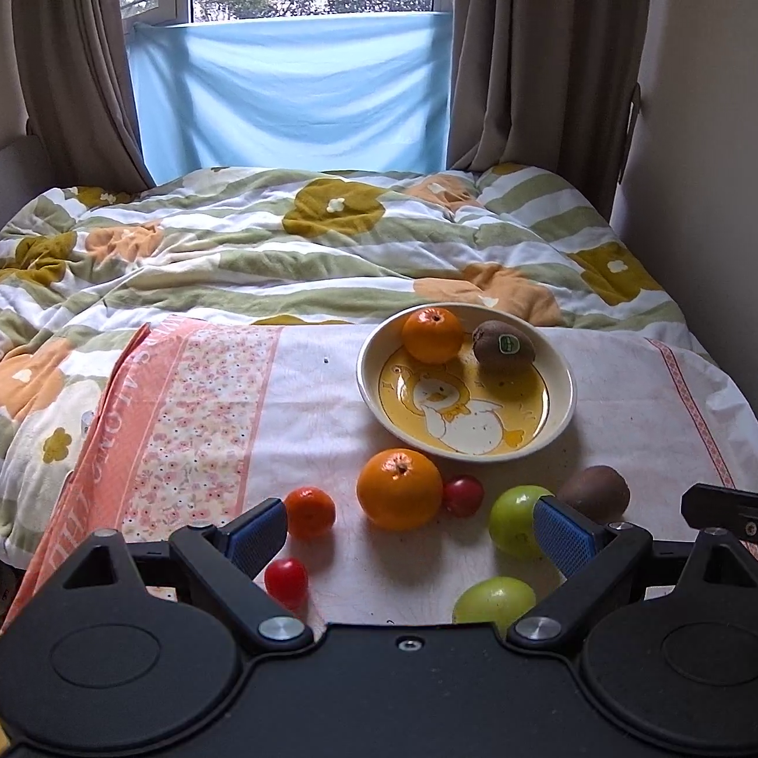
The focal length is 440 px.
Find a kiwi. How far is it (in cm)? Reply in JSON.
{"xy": [499, 346], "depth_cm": 39.3}
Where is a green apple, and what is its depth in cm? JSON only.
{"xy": [512, 511], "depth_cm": 28.3}
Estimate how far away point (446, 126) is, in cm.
129.6
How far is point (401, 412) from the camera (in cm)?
38.1
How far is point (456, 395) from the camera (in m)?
0.40
